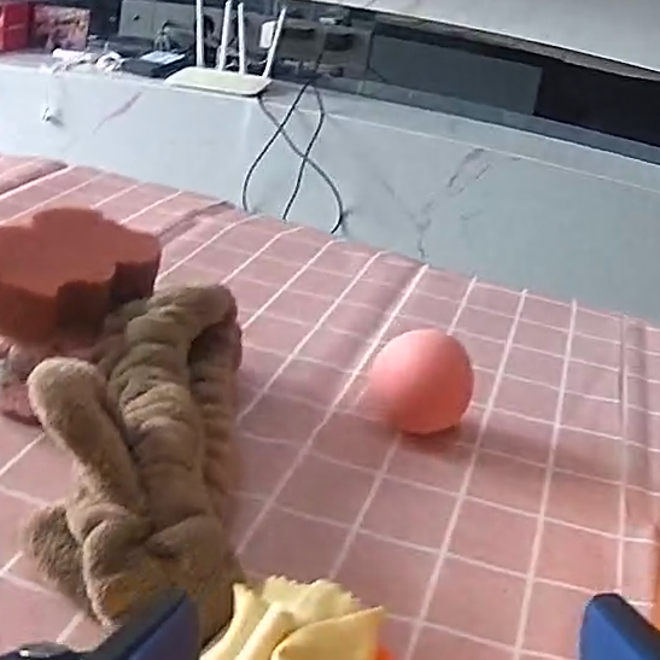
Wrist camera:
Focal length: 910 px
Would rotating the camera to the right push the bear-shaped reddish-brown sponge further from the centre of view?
yes
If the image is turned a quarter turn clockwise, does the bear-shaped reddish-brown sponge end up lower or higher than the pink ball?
higher
